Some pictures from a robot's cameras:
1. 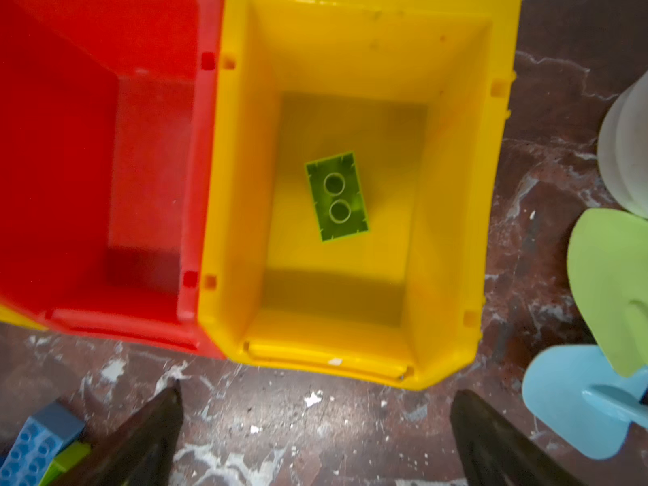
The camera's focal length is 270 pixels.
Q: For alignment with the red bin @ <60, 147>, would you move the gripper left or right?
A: Looks like left.
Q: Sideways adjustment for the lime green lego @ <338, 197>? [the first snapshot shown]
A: That's 0.017 m right.
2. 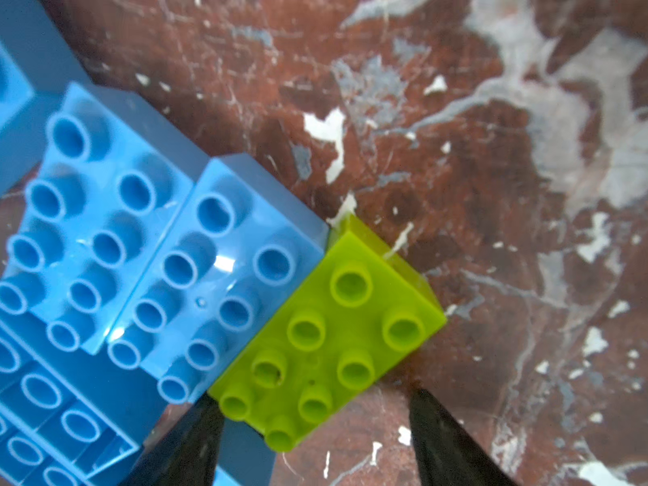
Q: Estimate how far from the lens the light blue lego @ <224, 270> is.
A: Estimated at 0.067 m.
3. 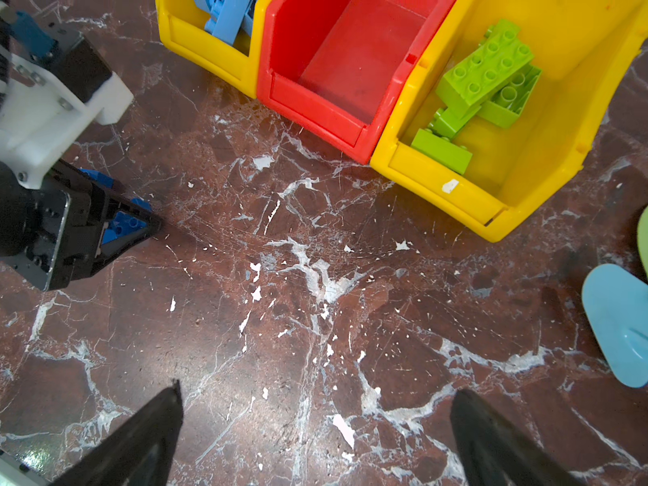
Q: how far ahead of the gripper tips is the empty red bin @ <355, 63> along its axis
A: About 0.267 m along the axis.
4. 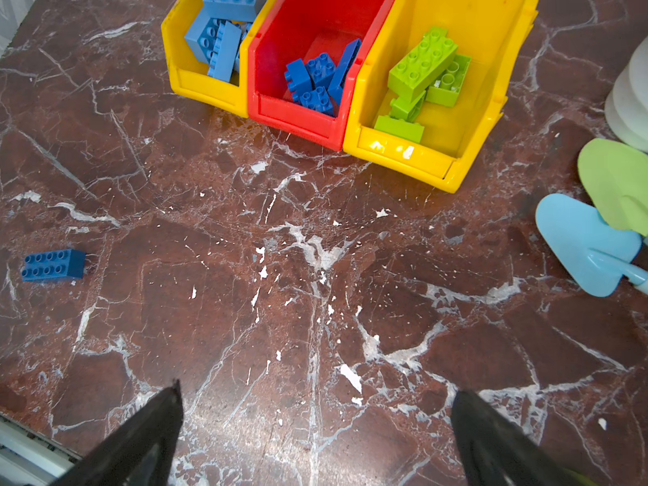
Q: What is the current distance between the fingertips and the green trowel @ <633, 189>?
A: The fingertips are 0.354 m from the green trowel @ <633, 189>.
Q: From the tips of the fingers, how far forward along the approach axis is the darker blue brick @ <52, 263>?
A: 0.227 m along the approach axis.
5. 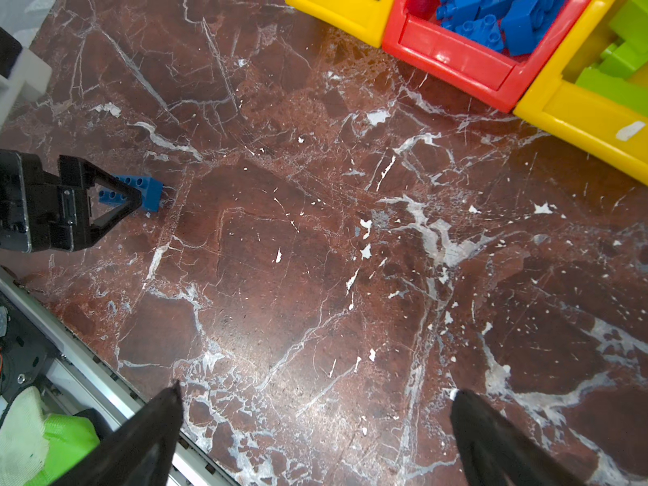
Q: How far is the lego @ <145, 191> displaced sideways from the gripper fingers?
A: Close to 0.175 m left.
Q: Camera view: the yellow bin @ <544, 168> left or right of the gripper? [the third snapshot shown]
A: From what I can see, right.
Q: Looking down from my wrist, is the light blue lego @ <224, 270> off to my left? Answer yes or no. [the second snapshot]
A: Yes.
